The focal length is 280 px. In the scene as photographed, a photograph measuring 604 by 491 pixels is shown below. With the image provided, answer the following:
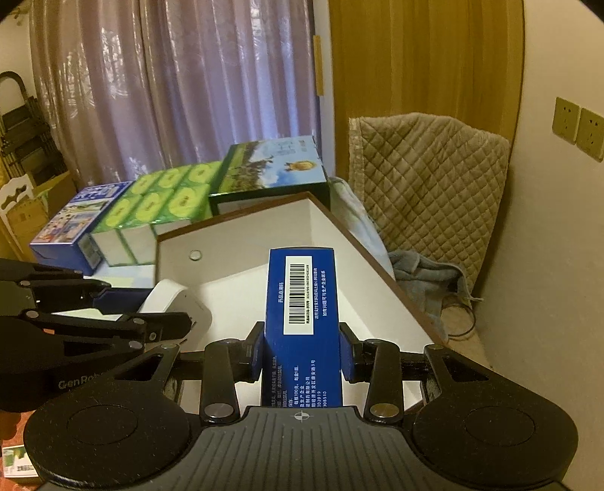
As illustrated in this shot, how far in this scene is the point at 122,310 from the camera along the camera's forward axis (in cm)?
16.9

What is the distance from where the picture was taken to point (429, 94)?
511 millimetres

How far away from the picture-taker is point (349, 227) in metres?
0.539

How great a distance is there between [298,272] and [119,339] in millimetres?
96

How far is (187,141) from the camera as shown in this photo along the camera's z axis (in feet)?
4.485

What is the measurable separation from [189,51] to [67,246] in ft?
3.893

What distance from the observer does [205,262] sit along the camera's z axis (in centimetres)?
43.2

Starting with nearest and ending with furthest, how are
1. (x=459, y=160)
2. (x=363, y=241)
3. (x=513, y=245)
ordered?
1. (x=363, y=241)
2. (x=459, y=160)
3. (x=513, y=245)

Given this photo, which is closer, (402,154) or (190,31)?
(402,154)

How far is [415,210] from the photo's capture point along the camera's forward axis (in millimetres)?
630

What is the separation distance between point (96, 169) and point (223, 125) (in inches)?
37.58

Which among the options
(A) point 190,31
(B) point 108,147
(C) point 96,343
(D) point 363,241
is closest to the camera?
(C) point 96,343

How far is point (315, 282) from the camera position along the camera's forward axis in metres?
0.142

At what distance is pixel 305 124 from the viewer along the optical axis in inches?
52.43

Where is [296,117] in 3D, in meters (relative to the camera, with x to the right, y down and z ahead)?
(-0.025, -0.748, 1.334)

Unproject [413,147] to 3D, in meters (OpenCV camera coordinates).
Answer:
(0.244, -0.250, 0.549)

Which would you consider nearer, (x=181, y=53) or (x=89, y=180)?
(x=181, y=53)

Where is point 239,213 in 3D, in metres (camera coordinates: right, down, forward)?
(-0.090, -0.071, 0.407)

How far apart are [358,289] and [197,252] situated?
245 mm

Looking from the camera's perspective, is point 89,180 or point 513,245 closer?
point 513,245

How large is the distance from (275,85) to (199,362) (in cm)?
140.2

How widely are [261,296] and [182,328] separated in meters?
0.264

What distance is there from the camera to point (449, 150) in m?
0.544
